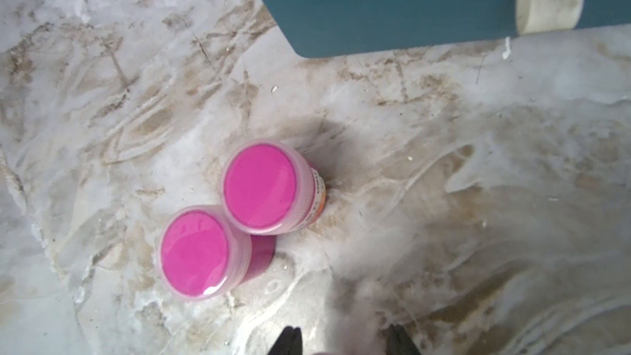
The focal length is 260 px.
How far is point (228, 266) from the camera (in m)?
0.096
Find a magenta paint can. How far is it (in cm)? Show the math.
Location: (210, 256)
Edges: (187, 298), (230, 222)
Apparent size = √((230 - 187)² + (298 - 222)²) = 87 px
True size ≈ 3.0 cm
Distance from the camera = focal length × true size / apparent size = 260 × 3.0 / 87 = 9.0 cm
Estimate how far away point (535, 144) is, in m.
0.111
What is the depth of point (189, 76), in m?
0.147
